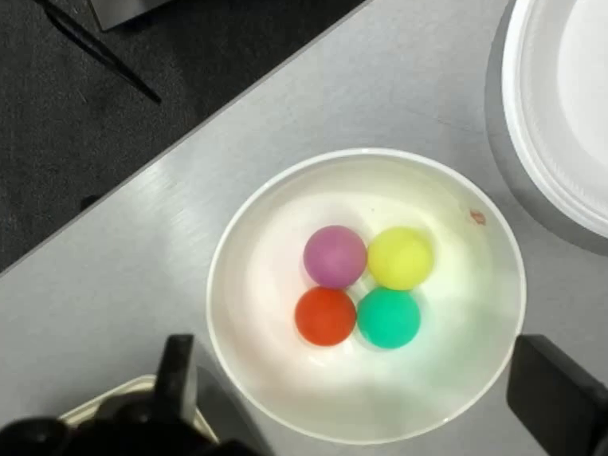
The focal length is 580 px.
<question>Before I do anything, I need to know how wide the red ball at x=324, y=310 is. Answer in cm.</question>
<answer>4.0</answer>
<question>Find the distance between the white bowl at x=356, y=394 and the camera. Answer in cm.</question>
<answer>39.7</answer>
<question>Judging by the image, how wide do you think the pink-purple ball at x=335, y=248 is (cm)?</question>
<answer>3.9</answer>
